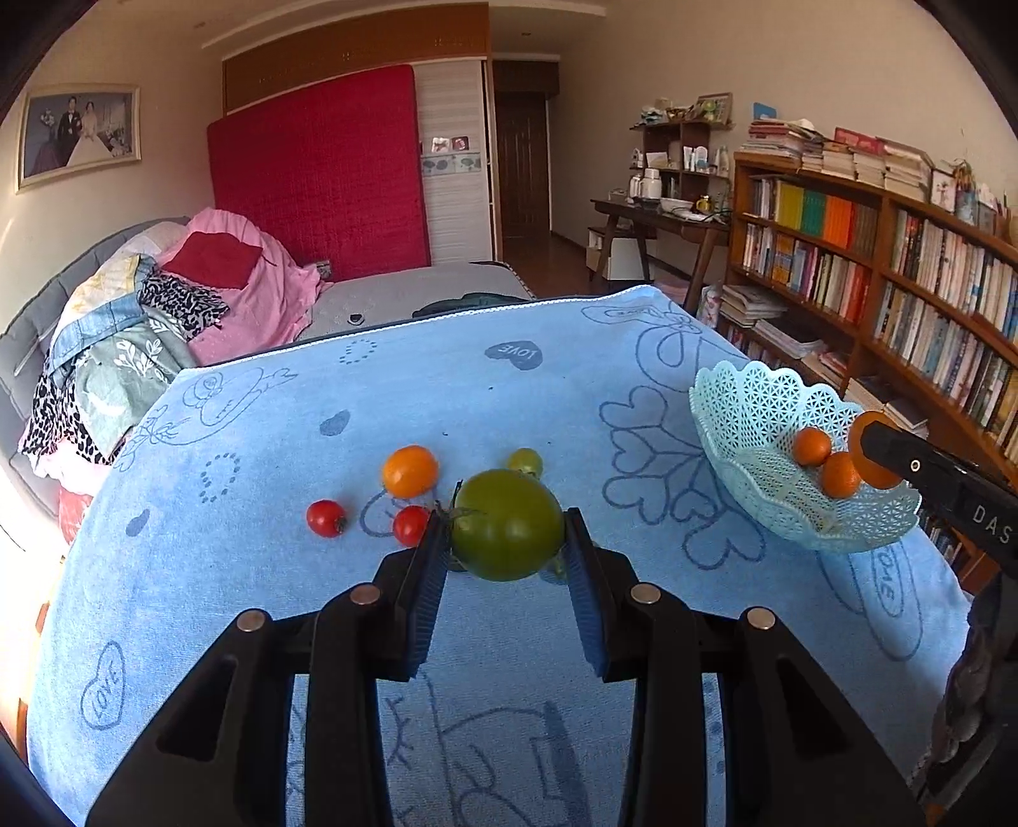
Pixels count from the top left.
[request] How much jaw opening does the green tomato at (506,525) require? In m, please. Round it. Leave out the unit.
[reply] 0.03
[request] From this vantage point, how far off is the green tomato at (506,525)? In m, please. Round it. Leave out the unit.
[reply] 0.10
